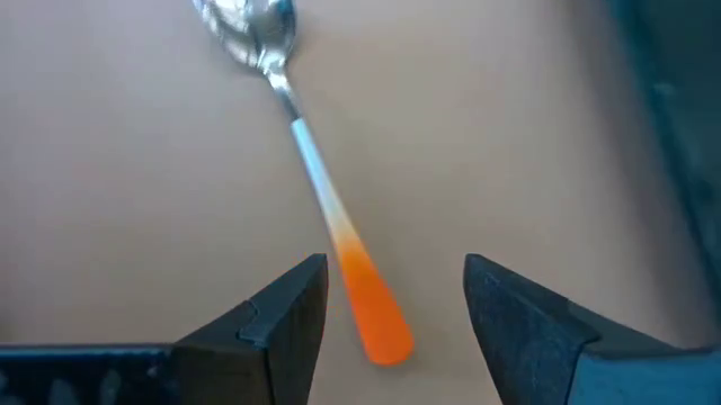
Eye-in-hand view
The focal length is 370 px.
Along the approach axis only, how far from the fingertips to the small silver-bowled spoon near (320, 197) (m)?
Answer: Around 0.035 meters
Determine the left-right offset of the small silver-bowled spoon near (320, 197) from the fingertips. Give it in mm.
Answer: Left by 27 millimeters
